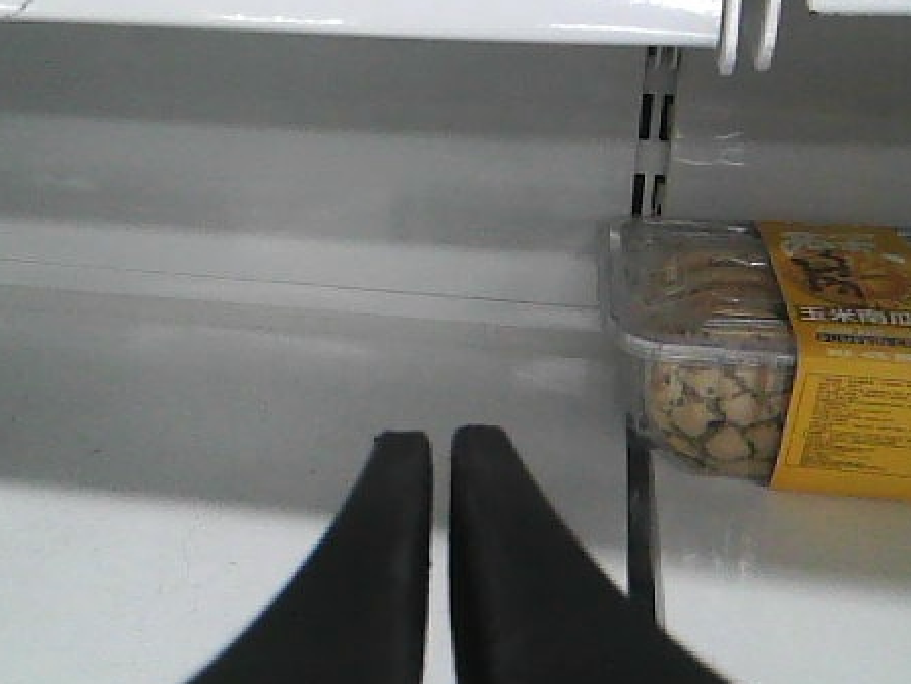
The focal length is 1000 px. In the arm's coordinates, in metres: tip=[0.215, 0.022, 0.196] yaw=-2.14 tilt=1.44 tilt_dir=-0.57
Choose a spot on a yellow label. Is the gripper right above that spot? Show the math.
Yellow label: at (842, 359)
Spot straight below the gripper: below the image
Offset right in the image: about 0.179 m
Offset up in the image: about 0.269 m
Image right, in the arm's axes = (cos(yaw), sin(yaw)) = (cos(-2.14), sin(-2.14)) = (-0.539, -0.842)
Image up, in the arm's axes = (-sin(yaw), cos(yaw)) = (0.842, -0.539)
Move = offset right * image right + offset up * image up = 0.179 * (-0.539, -0.842) + 0.269 * (0.842, -0.539) = (0.130, -0.296) m
New position = tip + move = (0.215, 0.022) + (0.130, -0.296) = (0.345, -0.274) m
Length of the move = sqrt(0.130^2 + (-0.296)^2) = 0.323 m
Lined up (within 0.02 m)? 0.323 >= 0.02, so no
